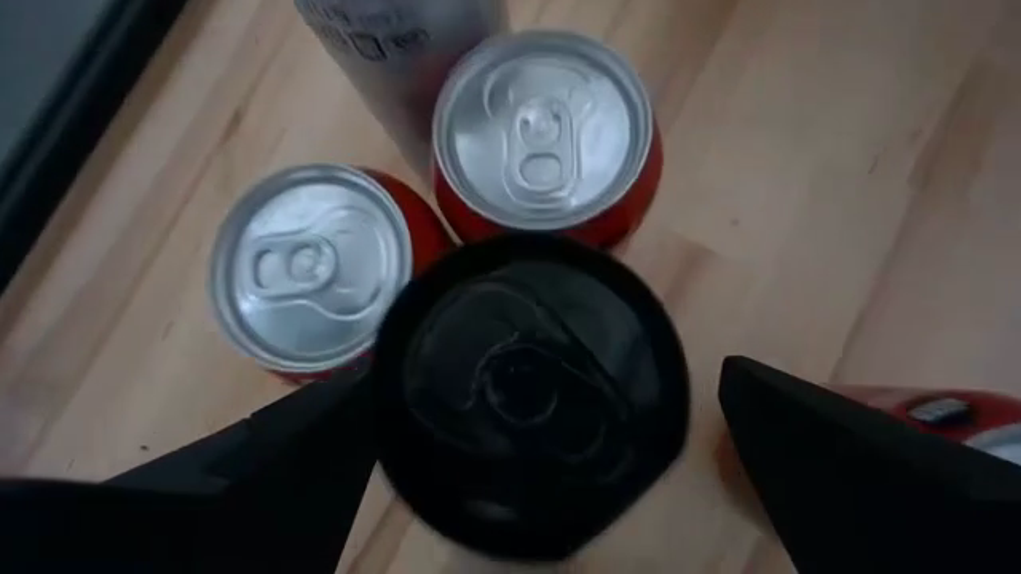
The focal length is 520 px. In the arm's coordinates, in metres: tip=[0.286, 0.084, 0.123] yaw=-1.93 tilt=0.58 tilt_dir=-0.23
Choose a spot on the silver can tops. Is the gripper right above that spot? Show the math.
Silver can tops: pixel (543, 129)
Spot straight below the gripper: (561, 381)
Offset right in the image ≈ -0.003 m
Offset up in the image ≈ 0.060 m
Image right, in the arm's axes = (cos(yaw), sin(yaw)) = (cos(-1.93), sin(-1.93)) = (-0.352, -0.936)
Image up, in the arm's axes = (-sin(yaw), cos(yaw)) = (0.936, -0.352)
Move = offset right × image right + offset up × image up = -0.003 × (-0.352, -0.936) + 0.060 × (0.936, -0.352) = (0.057, -0.018) m
Goal = tip + move = (0.286, 0.084) + (0.057, -0.018) = (0.343, 0.066) m
Length of the move = √(0.057² + (-0.018)²) = 0.060 m
Lined up (within 0.02 m)? 0.060 ≥ 0.02, so no
